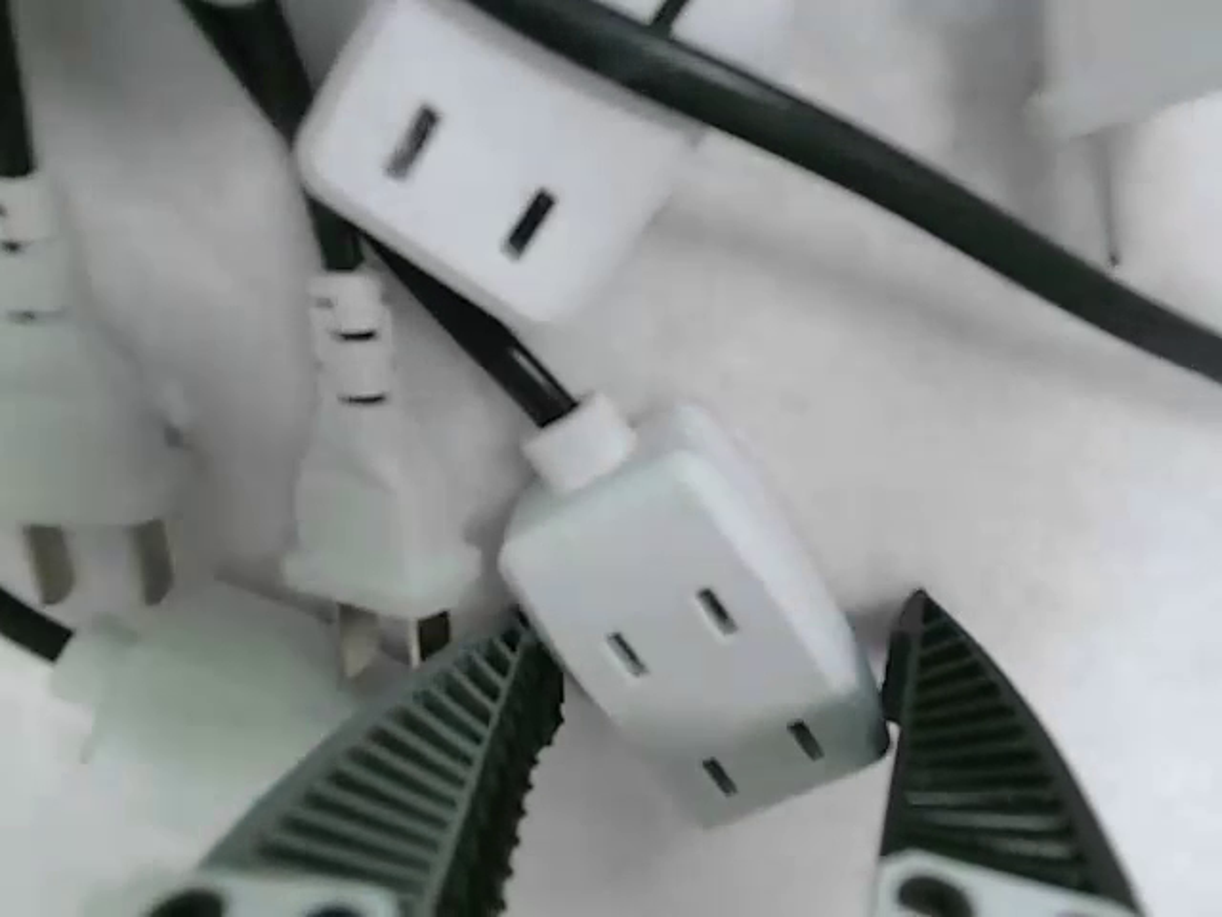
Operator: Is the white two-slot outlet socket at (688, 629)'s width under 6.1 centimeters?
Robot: Yep
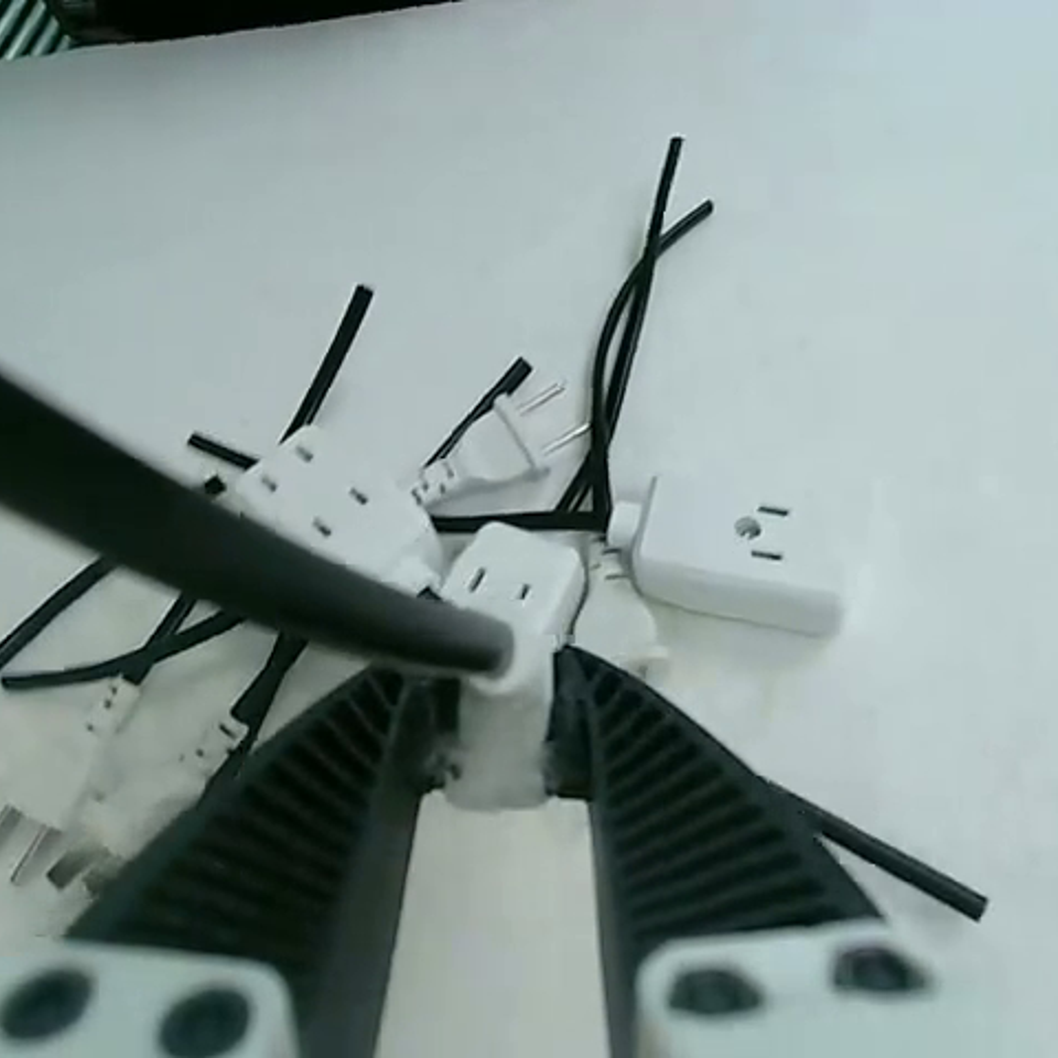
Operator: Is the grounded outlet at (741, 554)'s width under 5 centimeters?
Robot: Yep
